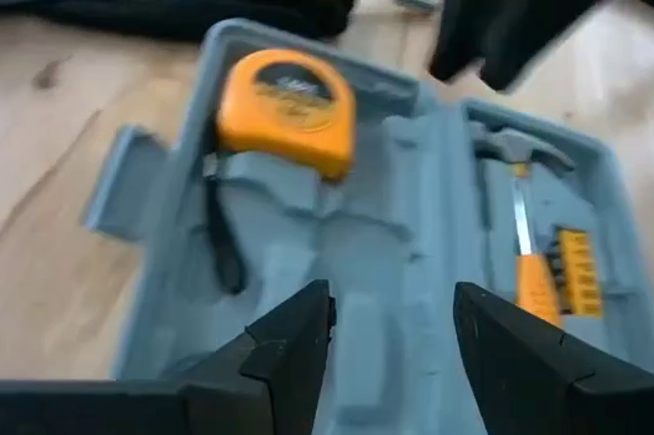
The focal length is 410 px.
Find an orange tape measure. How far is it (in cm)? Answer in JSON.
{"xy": [283, 111], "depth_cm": 18.6}
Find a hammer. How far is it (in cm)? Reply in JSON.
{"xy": [519, 148], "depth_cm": 24.5}
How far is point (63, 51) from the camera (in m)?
0.193
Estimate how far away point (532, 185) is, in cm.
24.1
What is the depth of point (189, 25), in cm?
20.8
